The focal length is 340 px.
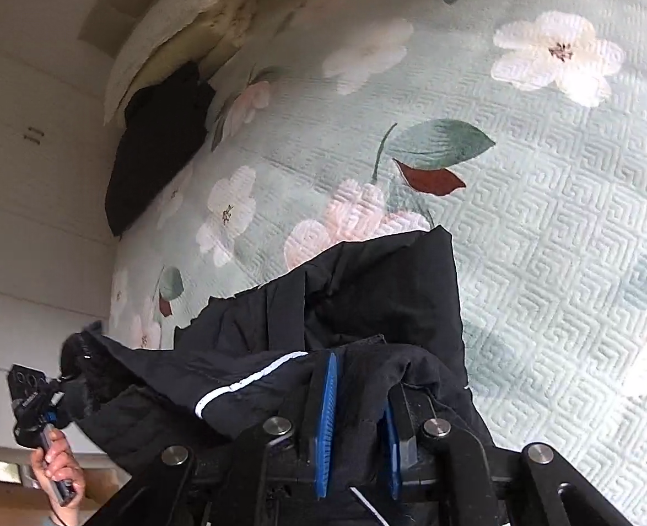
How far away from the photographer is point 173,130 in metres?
0.860

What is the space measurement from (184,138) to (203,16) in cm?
39.8

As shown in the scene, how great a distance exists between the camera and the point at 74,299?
1272 mm

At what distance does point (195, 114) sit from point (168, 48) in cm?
31.7

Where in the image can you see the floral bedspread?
[549,237]

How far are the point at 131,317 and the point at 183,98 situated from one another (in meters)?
0.666

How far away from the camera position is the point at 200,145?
0.837 metres

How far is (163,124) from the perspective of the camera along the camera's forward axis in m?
0.887

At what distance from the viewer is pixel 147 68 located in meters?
0.899

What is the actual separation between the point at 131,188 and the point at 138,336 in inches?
18.55

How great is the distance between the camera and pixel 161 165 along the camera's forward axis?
888mm

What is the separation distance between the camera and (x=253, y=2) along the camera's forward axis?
998 mm

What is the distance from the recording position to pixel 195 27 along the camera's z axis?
0.790m

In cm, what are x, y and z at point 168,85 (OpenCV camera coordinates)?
(-53.2, -59.1, 93.5)

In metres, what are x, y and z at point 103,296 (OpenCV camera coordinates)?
(-1.075, 0.152, 1.387)
